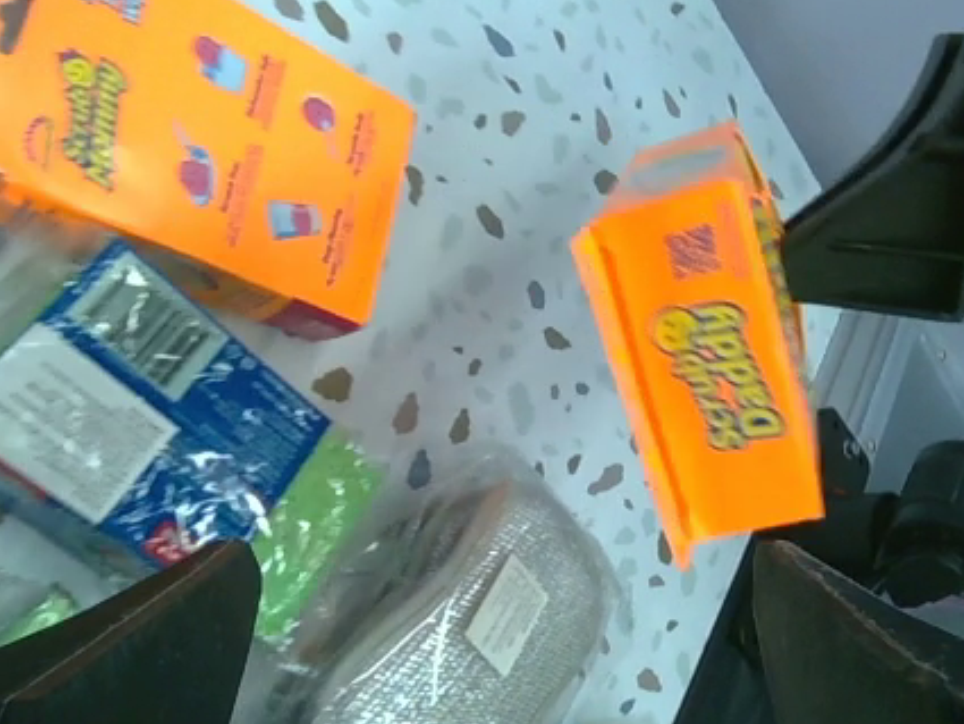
Where's the orange pack at (130, 103) relative to the claw, left or right? Tell me briefly.
Hmm, left.

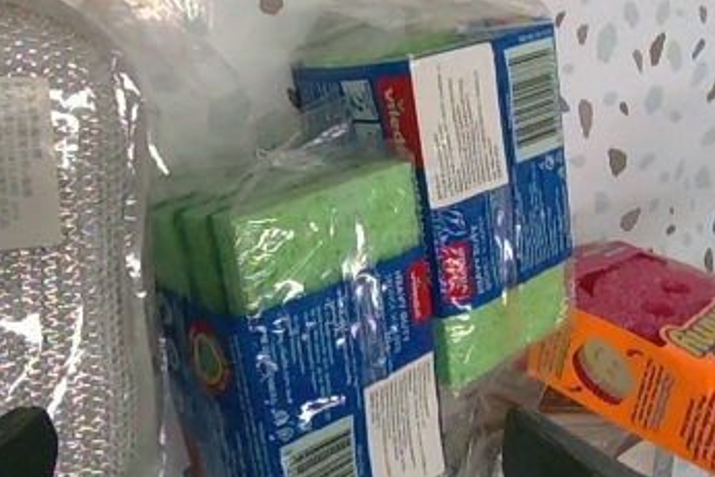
Where's the orange pack at (699, 362) relative to the claw, left or right? Tell me briefly.
Hmm, right.

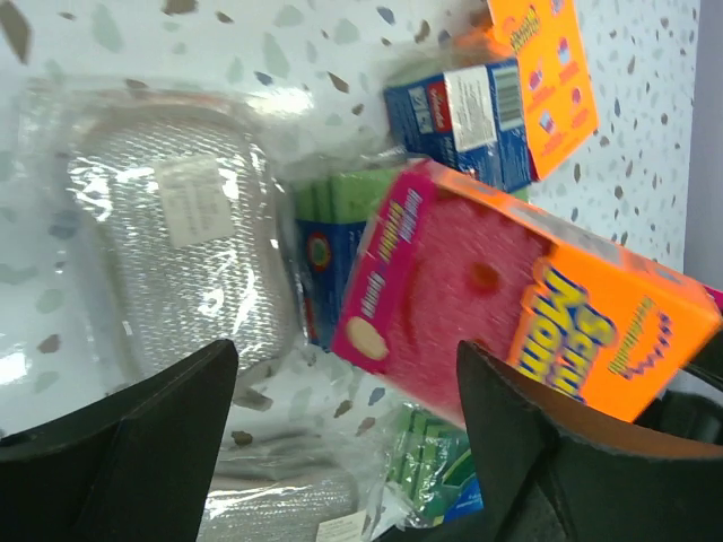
Where's the orange pack at (540, 31) relative to the claw, left or right? Tell me briefly.
Hmm, right.

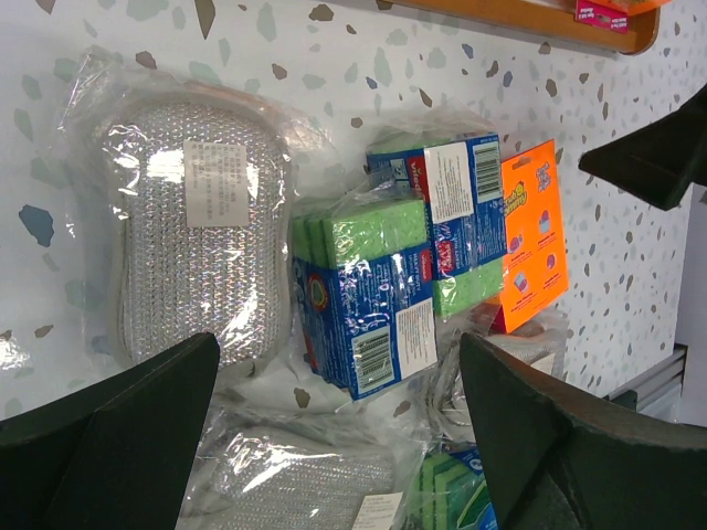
Where's the orange pack at (536, 278) relative to the claw, left or right? Tell me briefly.
Hmm, right.

